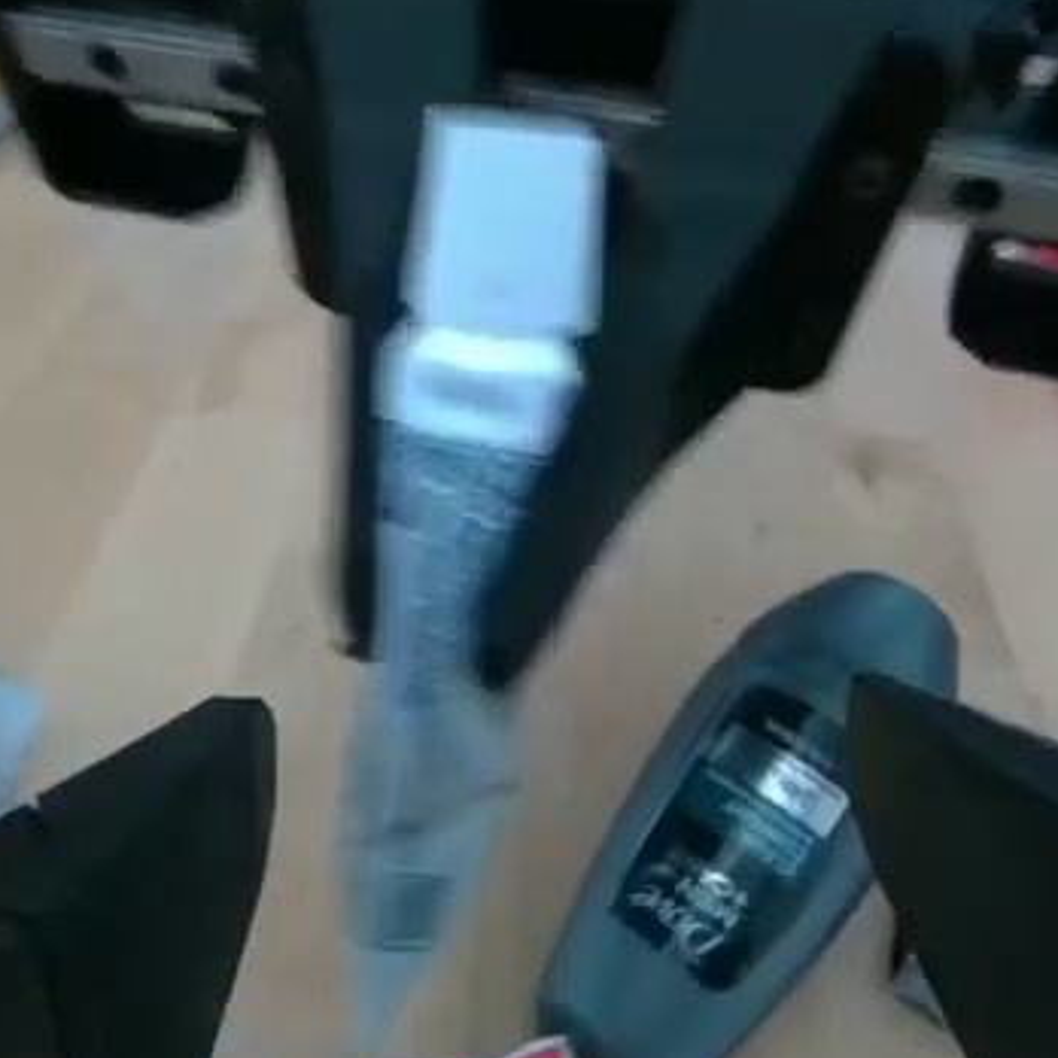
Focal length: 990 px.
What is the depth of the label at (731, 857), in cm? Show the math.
Physical size: about 4.5 cm
Edges: (669, 952), (813, 733)
Apparent size = sqrt((813 - 669)^2 + (952 - 733)^2) = 262 px
Distance = focal length * physical size / apparent size = 990 * 4.5 / 262 = 17.0 cm
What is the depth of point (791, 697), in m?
0.180
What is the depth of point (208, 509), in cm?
26.6
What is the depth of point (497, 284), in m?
0.092
